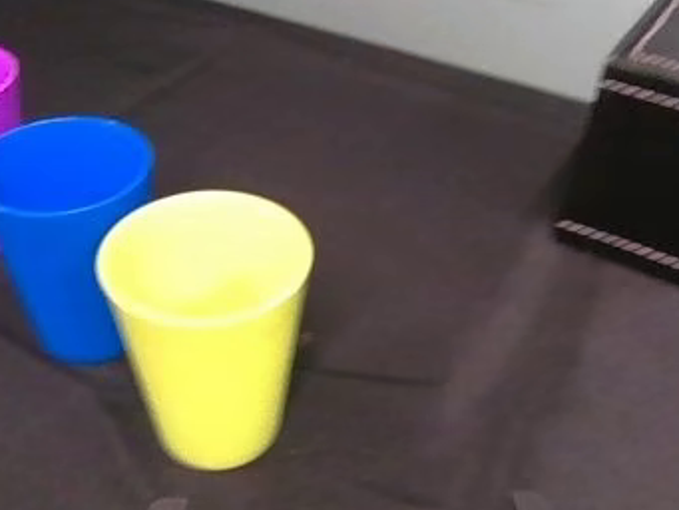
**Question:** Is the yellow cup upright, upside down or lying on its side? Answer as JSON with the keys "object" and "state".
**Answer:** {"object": "yellow cup", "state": "upright"}

**Question:** Please tell me the depth of the blue cup at (66, 228) as seen from the camera. (in cm) Number only.
**Answer:** 25.3

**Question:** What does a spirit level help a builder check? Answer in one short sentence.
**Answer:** It helps check whether a surface is perfectly horizontal or vertical.

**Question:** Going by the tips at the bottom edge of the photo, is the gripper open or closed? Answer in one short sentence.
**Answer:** The gripper is open, as its two tips are well apart.

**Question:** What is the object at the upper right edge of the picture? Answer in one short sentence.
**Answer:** It is a black, box-shaped object with pale striped trim along its edges.

